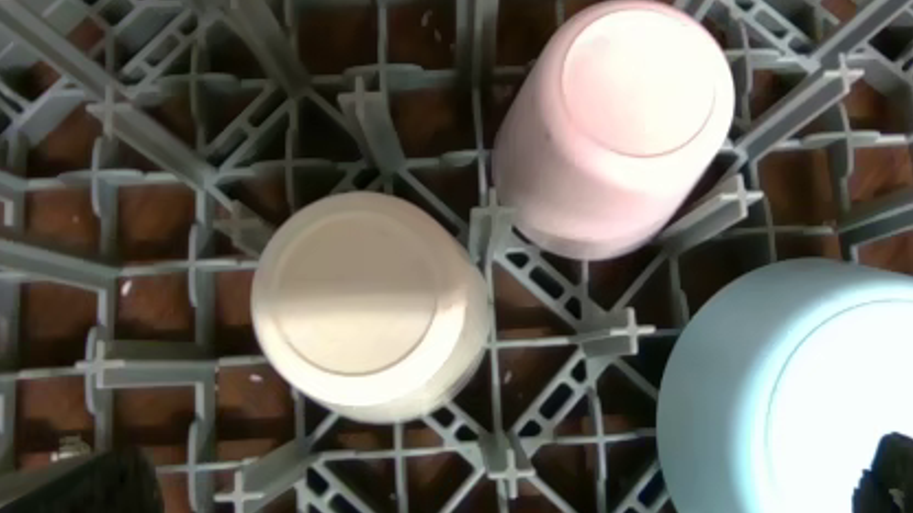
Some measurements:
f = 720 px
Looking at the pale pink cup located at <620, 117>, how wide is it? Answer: 58 mm
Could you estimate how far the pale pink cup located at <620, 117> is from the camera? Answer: 202 mm
